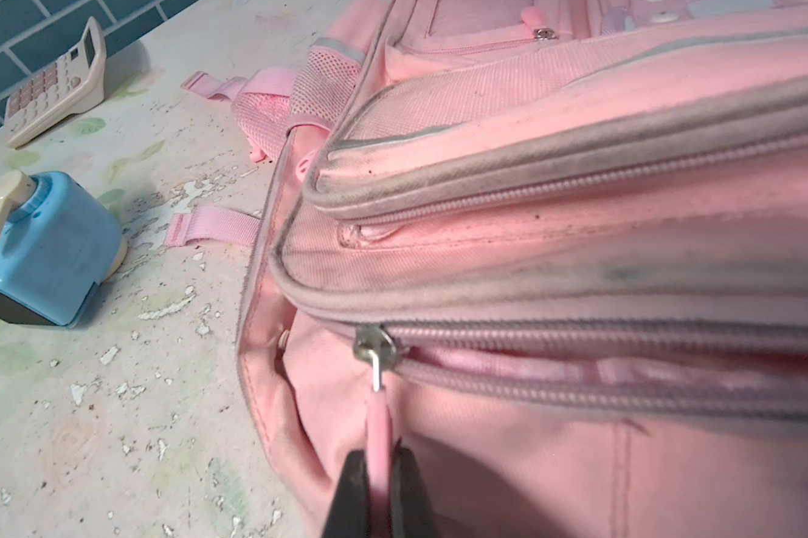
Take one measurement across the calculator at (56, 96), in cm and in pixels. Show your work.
Real size ≈ 14.3 cm
Edges: (8, 144), (106, 49)
Size in pixels = √((106 − 8)² + (144 − 49)²) = 136 px
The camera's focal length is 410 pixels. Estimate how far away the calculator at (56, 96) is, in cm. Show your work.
Depth = focal length × real size / size in pixels = 410 × 14.3 / 136 = 43.1 cm
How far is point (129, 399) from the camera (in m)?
0.242
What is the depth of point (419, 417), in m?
0.098
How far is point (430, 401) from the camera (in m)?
0.098
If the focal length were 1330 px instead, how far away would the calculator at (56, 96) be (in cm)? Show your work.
Depth = focal length × real size / size in pixels = 1330 × 14.3 / 136 = 139.8 cm
